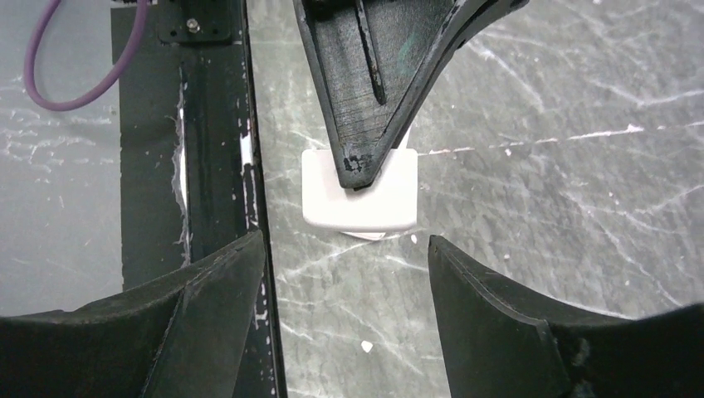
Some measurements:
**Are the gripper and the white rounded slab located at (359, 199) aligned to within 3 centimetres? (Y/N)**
Y.

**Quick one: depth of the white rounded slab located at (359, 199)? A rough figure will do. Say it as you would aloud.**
Fifteen centimetres.

